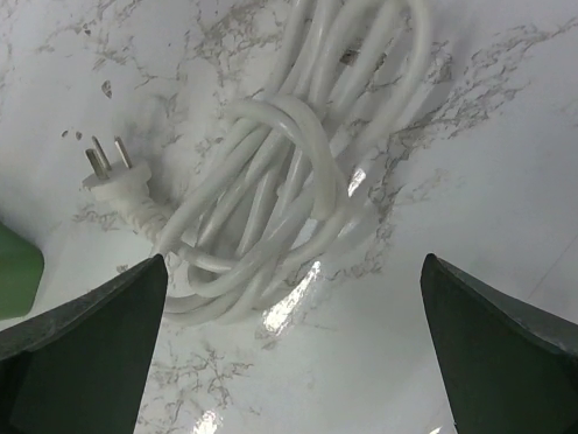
the spot at pixel <11, 181> to the spot at pixel <53, 414> depth separation ... 213 millimetres
farther one between the spot at pixel <60, 116> and the spot at pixel <239, 167> ... the spot at pixel <60, 116>
the spot at pixel <39, 207> observed depth ... 285 millimetres
